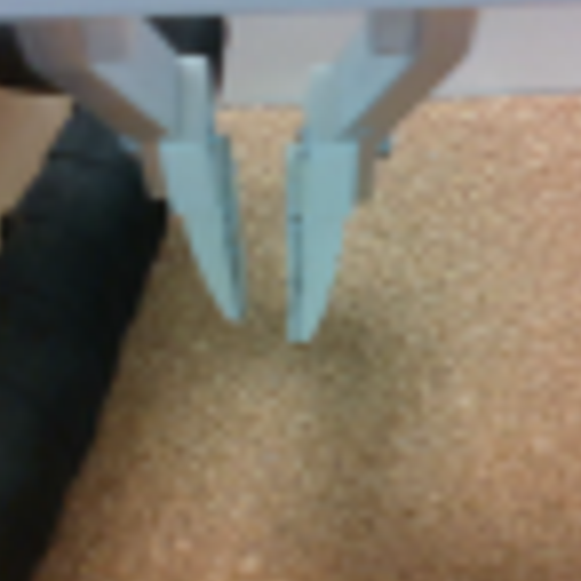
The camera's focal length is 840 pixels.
Prompt: Tell me the distance from the camera to point x=242, y=465. Answer in a sentence.
Response: The depth of point x=242, y=465 is 0.313 m.

Prompt: Does point x=425, y=417 sit beyond the 0.2 m mark from the camera?
Response: yes

Prompt: Estimate, in the real 3D scene, the distance from point x=425, y=417 to point x=202, y=577. Answer in a sentence.
Response: The Euclidean distance from point x=425, y=417 to point x=202, y=577 measures 0.098 m.

Prompt: At what distance from the camera does point x=202, y=577 appear? Answer in a sentence.
Response: The camera is separated from point x=202, y=577 by 0.287 m.

Prompt: Which one is closer up, point x=569, y=258 or point x=497, y=19? Answer in a sentence.
Response: Comparing point x=569, y=258 with point x=497, y=19, the nearer to the camera is point x=569, y=258.

